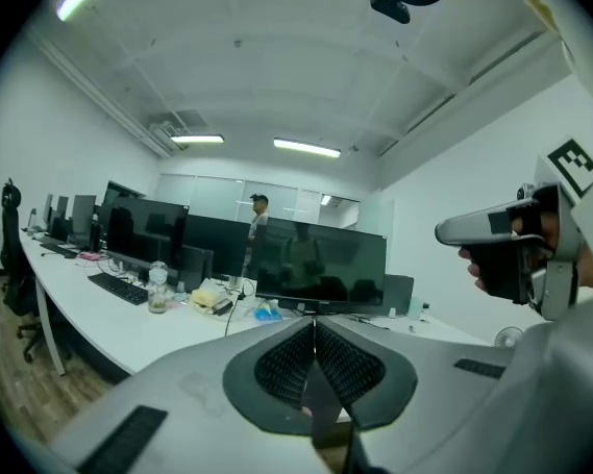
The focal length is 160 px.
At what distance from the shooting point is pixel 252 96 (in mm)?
2187

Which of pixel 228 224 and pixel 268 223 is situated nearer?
pixel 268 223

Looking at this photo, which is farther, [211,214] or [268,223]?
[211,214]

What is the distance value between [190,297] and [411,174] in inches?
117.50

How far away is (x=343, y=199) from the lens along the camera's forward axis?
129.98 inches

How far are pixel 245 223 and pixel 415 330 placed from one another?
1.16 meters

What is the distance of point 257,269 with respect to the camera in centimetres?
95.6

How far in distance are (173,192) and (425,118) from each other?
5147mm

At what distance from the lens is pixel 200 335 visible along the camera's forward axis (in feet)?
1.41

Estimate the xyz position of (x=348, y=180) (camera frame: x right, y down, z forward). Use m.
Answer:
(1.145, -1.261, 3.260)

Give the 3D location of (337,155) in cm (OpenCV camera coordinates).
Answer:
(71.2, -146.9, 257.7)

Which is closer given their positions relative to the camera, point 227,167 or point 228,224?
point 228,224

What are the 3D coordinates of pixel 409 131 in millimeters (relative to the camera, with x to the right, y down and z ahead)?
(1972, -1910, 2088)

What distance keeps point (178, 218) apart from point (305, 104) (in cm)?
277.0

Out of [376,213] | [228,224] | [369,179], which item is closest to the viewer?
[228,224]

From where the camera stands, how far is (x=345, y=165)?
3.28 m

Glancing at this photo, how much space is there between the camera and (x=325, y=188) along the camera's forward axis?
3.24 metres

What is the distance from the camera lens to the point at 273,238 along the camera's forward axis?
2.270ft

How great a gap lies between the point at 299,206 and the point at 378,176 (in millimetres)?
2020

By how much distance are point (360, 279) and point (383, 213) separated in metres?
2.17

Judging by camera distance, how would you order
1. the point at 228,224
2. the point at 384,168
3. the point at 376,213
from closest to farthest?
the point at 228,224 < the point at 376,213 < the point at 384,168

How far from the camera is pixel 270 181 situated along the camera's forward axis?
320.0 centimetres

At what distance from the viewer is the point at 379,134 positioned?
8.710 ft
